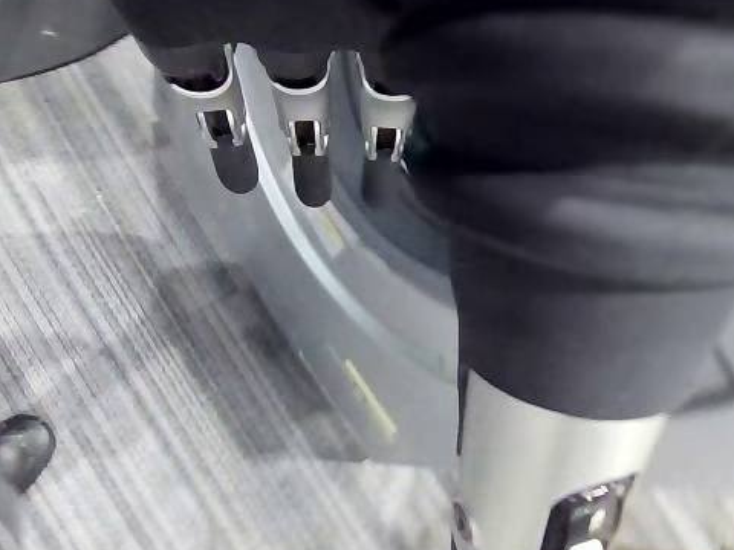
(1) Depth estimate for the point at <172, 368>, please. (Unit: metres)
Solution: 0.571
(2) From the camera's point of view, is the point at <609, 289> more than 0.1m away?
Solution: no
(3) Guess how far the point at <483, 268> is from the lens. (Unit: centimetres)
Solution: 7.1
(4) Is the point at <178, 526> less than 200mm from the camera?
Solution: no
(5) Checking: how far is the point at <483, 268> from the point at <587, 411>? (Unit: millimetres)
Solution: 31
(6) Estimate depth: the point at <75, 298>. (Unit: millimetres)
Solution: 555
